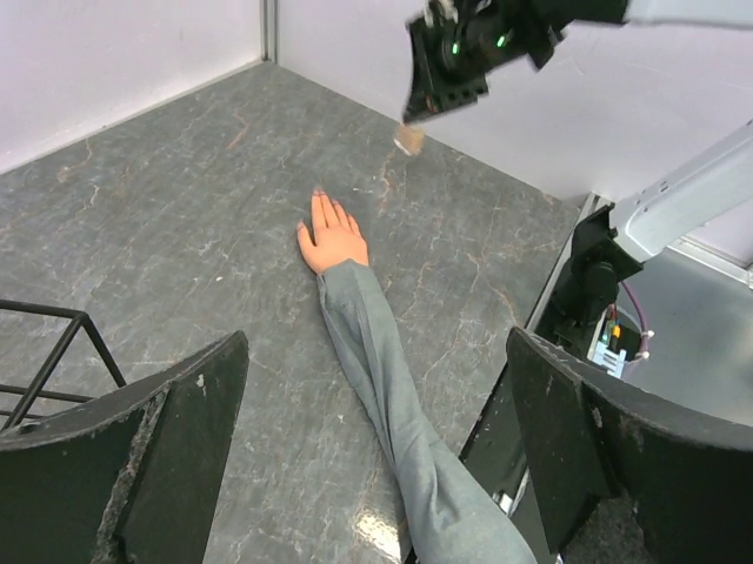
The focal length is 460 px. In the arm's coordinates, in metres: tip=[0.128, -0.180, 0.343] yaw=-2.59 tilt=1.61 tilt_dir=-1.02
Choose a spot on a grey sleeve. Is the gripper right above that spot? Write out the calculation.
Grey sleeve: pixel (455, 523)
Where the gripper would land: (323, 559)
Offset right in the picture ≈ 0.105 m
Offset up in the picture ≈ 0.019 m
Picture right, in the arm's axes = (cos(yaw), sin(yaw)) = (cos(-2.59), sin(-2.59)) = (-0.852, -0.524)
Picture up, in the arm's axes = (-sin(yaw), cos(yaw)) = (0.524, -0.852)
Move = offset right × picture right + offset up × picture up = 0.105 × (-0.852, -0.524) + 0.019 × (0.524, -0.852) = (-0.080, -0.071) m
Target = tip + move = (0.128, -0.180) + (-0.080, -0.071) = (0.048, -0.251) m
Distance to move = √((-0.080)² + (-0.071)²) = 0.107 m
Lined up (within 0.02 m)? 0.107 ≥ 0.02, so no
